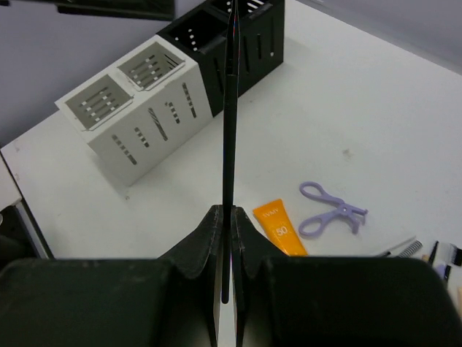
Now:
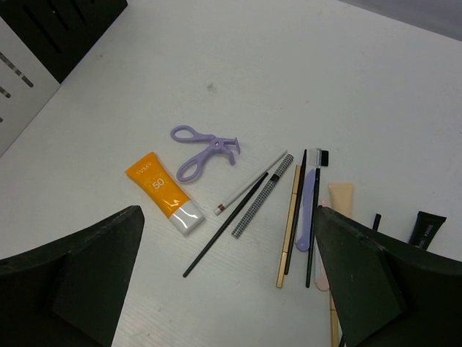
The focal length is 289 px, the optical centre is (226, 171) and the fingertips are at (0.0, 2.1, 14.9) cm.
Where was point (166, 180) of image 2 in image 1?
[289, 229]
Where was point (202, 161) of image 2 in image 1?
[326, 222]
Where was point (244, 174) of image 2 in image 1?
[365, 246]
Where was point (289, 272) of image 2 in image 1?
out of view
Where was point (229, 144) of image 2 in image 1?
[357, 213]
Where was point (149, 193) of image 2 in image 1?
[271, 238]
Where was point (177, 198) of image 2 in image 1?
[296, 250]
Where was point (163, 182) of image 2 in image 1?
[286, 231]
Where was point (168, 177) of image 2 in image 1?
[291, 227]
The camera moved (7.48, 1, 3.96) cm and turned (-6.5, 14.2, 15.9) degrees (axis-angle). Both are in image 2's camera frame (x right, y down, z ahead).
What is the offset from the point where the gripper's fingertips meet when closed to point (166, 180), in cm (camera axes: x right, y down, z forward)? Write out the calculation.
Same point in image 1: (289, 229)
Lens distortion: small
Without the rotation = (289, 229) rotated by (6.5, -14.2, -15.9) degrees = (225, 186)
Parallax in x = 225 − 166 = 59 px
Pixels from centre = 225 − 226 = -1 px
Depth = (focal length × move right − pixels from centre × move ahead) ÷ parallax = (289 × 7.48 − (-1) × 3.96) ÷ 59 = (2161.72 − (-3.96)) ÷ 59 = 2165.68 ÷ 59 = 36.7 cm
Right of the camera ≈ -7.7 cm
Down from the camera ≈ 1.0 cm
From the fingertips = (right, down, depth) − fingertips = (-7.7, 1.0, 36.7) − (0.0, 2.1, 14.9) = (-7.7, -1.1, 21.8) cm
Is that point where the fingertips would close? no
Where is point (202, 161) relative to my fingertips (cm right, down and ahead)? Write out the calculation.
Same point in image 1: (326, 222)
Lens distortion: small
Without the rotation = (326, 222) rotated by (6.5, -14.2, -15.9) degrees = (256, 169)
Parallax in x = 256 − 202 = 54 px
Pixels from centre = 256 − 226 = 30 px
Depth = (focal length × move right − pixels from centre × move ahead) ÷ parallax = (289 × 7.48 − 30 × 3.96) ÷ 54 = (2161.72 − 118.8) ÷ 54 = 2042.92 ÷ 54 = 37.8 cm
Right of the camera = (x − centre x) × depth ÷ focal length = (202 − 226) × 37.8 ÷ 289 = -3.1 cm
Down from the camera = (y − centre y) × depth ÷ focal length = (161 − 171) × 37.8 ÷ 289 = -1.3 cm
From the fingertips = (right, down, depth) − fingertips = (-3.1, -1.3, 37.8) − (0.0, 2.1, 14.9) = (-3.1, -3.4, 22.9) cm
Is that point where the fingertips would close? no
